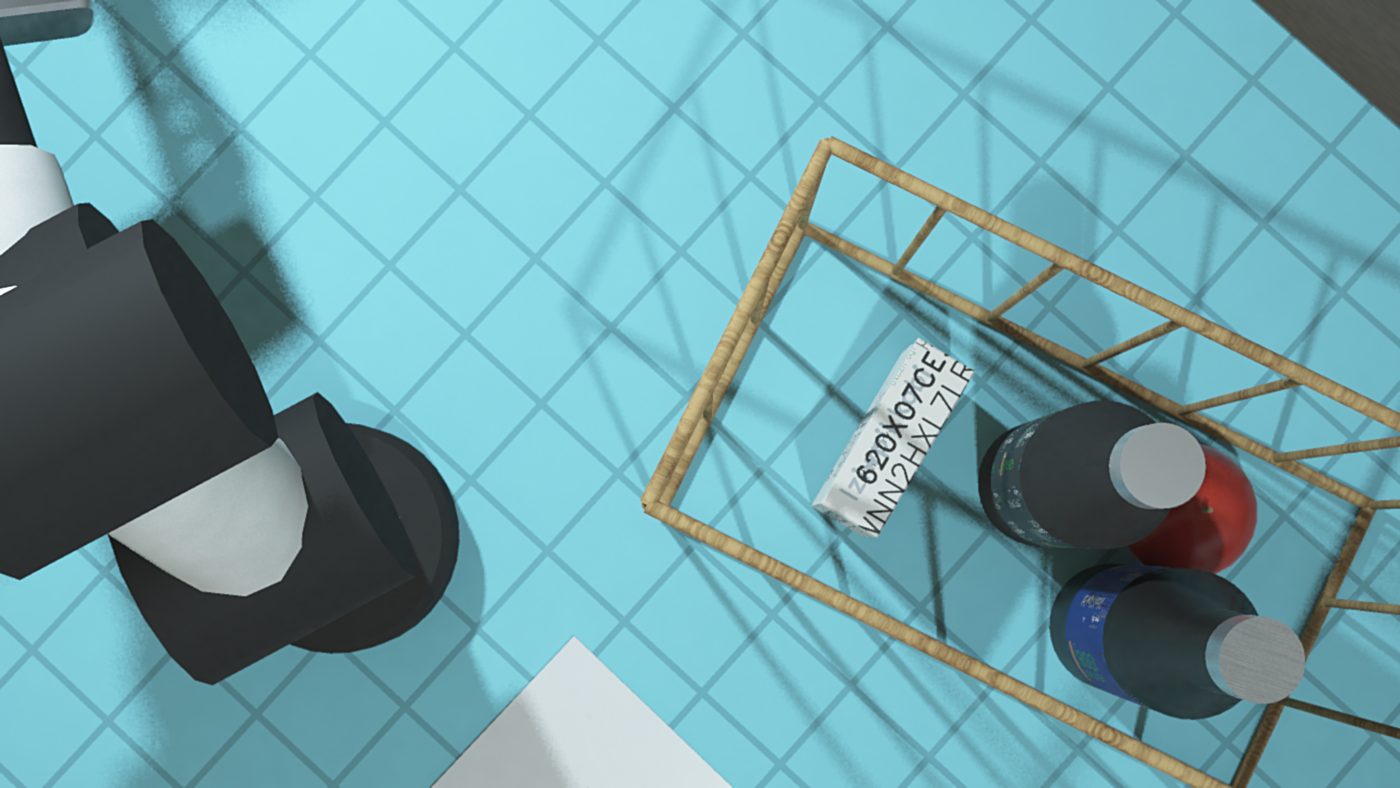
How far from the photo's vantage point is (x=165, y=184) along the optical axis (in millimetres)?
873

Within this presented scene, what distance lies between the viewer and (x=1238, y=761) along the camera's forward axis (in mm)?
850

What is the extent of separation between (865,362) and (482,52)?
0.789ft

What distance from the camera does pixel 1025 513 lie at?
75.6 cm

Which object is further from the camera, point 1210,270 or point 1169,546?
point 1210,270

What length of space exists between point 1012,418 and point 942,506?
54mm

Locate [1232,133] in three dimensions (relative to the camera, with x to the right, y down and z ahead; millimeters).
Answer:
(259, -127, 874)

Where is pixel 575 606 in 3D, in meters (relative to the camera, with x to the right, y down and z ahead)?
(-0.059, 0.101, 0.857)

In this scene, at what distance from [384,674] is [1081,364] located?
36.4 cm

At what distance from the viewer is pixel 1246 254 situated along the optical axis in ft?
2.852

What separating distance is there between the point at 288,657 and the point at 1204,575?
42.5cm

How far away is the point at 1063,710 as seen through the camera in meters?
0.663

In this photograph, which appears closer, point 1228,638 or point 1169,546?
point 1228,638

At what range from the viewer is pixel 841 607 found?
66.7 cm

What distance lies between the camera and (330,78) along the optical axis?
877mm

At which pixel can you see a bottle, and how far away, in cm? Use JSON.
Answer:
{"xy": [1088, 477], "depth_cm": 68.0}

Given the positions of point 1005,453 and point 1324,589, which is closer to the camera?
point 1005,453

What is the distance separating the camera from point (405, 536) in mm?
722
